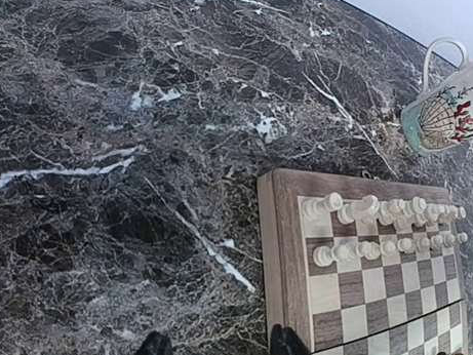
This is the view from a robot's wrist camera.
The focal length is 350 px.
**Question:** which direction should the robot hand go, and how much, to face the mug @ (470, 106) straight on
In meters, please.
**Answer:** right 0.289 meters, then up 0.009 meters

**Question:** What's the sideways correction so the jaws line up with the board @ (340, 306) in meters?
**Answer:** right 0.096 meters

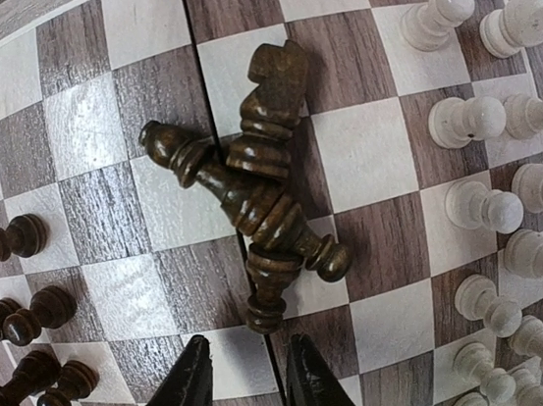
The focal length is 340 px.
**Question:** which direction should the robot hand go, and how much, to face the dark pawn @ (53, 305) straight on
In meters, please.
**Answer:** left 0.069 meters, then up 0.004 meters

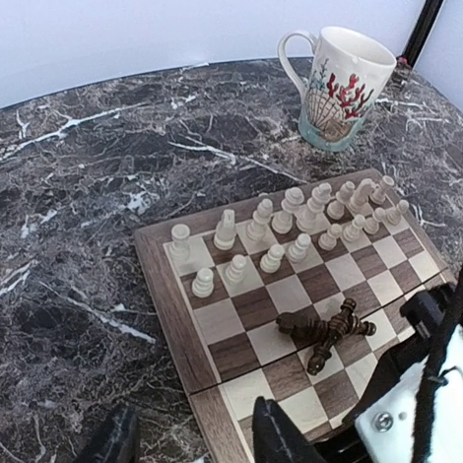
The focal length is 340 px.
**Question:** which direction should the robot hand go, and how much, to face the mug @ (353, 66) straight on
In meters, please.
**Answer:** right 0.165 meters, then up 0.130 meters

